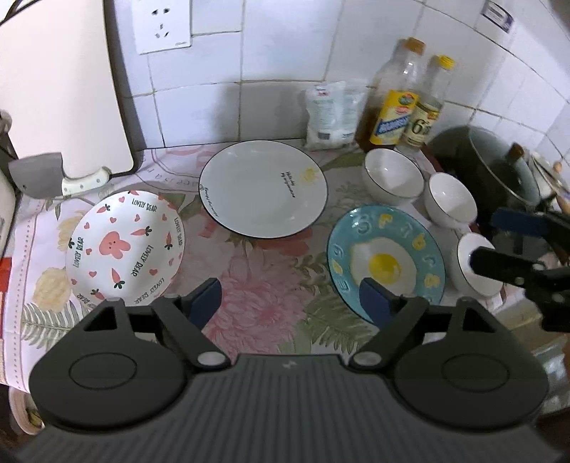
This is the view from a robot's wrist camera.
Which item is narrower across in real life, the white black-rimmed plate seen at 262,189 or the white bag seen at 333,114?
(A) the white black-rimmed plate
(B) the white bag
(B)
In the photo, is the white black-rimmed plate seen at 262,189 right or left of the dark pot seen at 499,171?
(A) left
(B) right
(A)
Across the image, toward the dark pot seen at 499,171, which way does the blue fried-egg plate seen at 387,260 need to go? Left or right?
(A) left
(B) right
(B)
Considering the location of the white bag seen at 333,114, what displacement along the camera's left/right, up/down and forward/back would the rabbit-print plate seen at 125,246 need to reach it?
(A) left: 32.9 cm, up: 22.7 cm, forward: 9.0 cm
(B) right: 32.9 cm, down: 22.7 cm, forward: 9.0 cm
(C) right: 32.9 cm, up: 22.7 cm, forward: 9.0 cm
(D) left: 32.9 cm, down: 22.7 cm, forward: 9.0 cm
(C)
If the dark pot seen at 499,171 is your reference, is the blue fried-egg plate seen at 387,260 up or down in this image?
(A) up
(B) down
(B)
